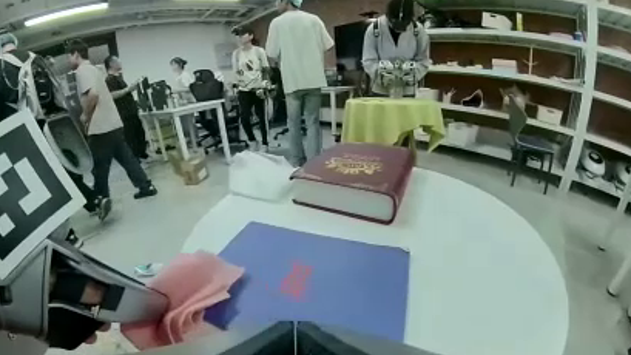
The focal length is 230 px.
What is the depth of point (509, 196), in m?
1.522
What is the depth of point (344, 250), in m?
0.261
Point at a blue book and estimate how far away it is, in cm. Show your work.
Pixel: (317, 277)
Edge pixels: (244, 274), (407, 286)
Size in pixels = sqrt((407 - 244)^2 + (286 - 274)^2) = 163 px
Physical size: about 16.6 cm
Depth = focal length * physical size / size in pixels = 230 * 16.6 / 163 = 23.4 cm
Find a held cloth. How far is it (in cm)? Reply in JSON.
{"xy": [185, 290], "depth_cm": 19.8}
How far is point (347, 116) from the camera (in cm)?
138.5
